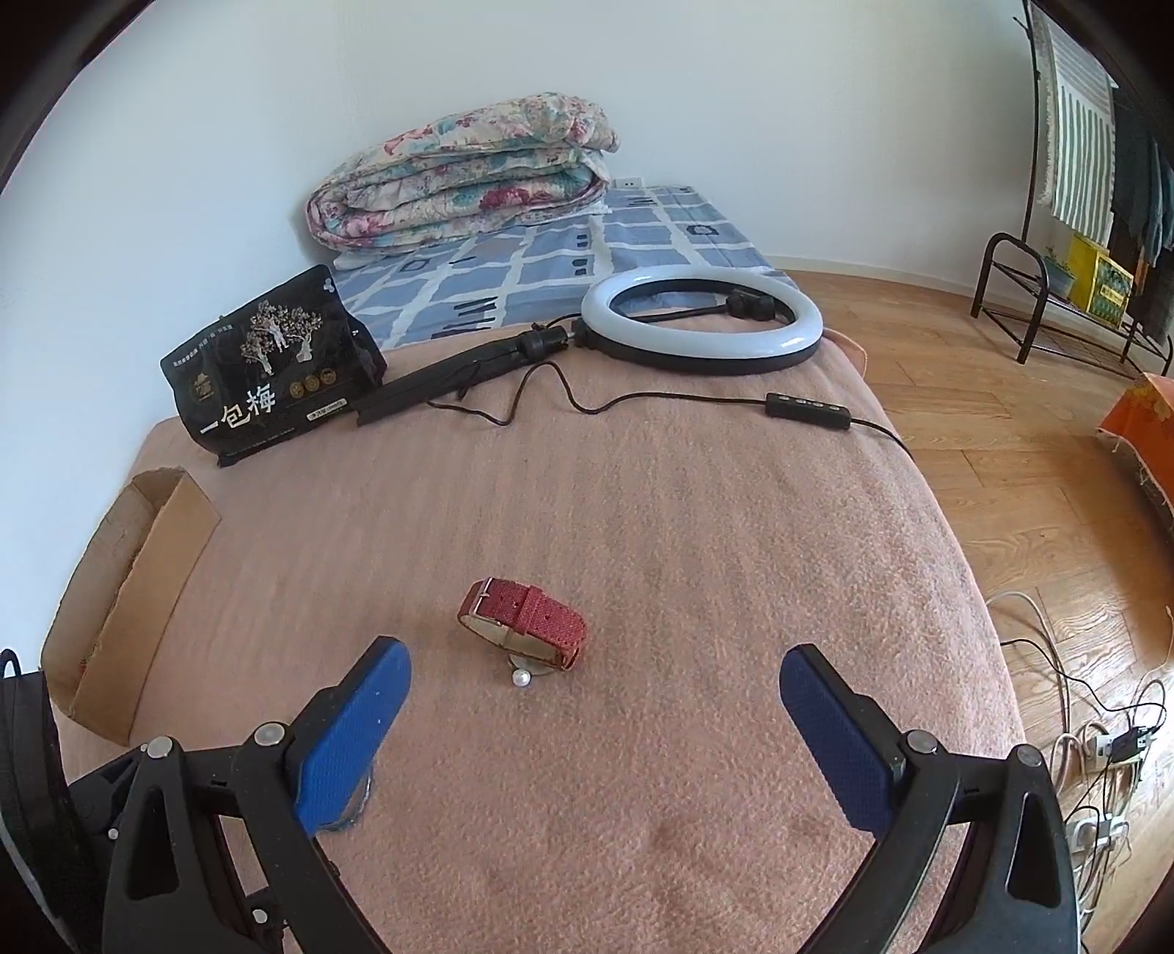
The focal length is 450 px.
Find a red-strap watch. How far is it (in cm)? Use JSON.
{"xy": [511, 614], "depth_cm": 17.9}
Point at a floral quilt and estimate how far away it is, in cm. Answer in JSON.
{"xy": [523, 160], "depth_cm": 75.0}
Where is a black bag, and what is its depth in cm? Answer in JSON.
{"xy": [266, 372], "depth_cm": 34.9}
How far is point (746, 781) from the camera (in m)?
0.165
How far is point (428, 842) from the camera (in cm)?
15.8
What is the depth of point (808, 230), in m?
1.225
